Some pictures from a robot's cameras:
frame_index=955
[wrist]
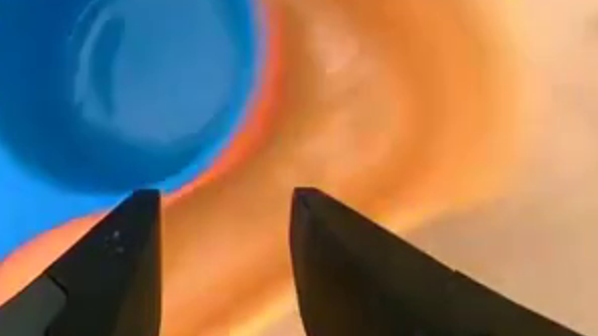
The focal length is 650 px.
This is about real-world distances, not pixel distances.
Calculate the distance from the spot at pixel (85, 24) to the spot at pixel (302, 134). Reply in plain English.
The actual distance between the spot at pixel (85, 24) and the spot at pixel (302, 134) is close to 7.3 cm.
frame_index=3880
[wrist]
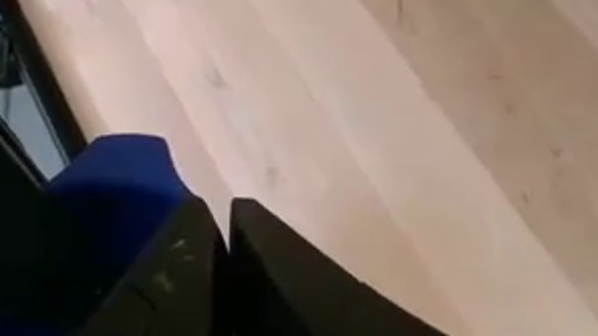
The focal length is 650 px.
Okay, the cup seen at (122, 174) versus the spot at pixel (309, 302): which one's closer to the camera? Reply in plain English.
Comparing the cup seen at (122, 174) with the spot at pixel (309, 302), the nearer to the camera is the spot at pixel (309, 302).
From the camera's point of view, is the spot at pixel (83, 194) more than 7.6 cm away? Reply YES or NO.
YES.
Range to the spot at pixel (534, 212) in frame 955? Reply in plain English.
The distance from the camera to the spot at pixel (534, 212) in frame 955 is 19.4 cm.
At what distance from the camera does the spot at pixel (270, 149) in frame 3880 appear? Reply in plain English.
Relative to the camera, the spot at pixel (270, 149) in frame 3880 sits at a depth of 27.8 cm.
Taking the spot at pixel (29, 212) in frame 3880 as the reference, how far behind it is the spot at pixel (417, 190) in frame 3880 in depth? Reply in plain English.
Taking the spot at pixel (29, 212) in frame 3880 as the reference, the spot at pixel (417, 190) in frame 3880 is farther away by 11.4 cm.
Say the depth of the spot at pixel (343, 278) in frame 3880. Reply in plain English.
The picture puts the spot at pixel (343, 278) in frame 3880 at a depth of 7.6 cm.
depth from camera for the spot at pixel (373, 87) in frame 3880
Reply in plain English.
The range from the camera to the spot at pixel (373, 87) in frame 3880 is 21.6 cm.
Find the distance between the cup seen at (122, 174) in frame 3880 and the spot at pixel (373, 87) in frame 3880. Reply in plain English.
The straight-line distance between the cup seen at (122, 174) in frame 3880 and the spot at pixel (373, 87) in frame 3880 is 11.9 cm.
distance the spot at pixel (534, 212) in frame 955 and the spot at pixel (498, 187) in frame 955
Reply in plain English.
Between the spot at pixel (534, 212) in frame 955 and the spot at pixel (498, 187) in frame 955, the distance is 1.1 cm.
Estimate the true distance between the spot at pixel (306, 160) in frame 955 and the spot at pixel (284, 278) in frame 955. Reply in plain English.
The straight-line distance between the spot at pixel (306, 160) in frame 955 and the spot at pixel (284, 278) in frame 955 is 3.6 cm.
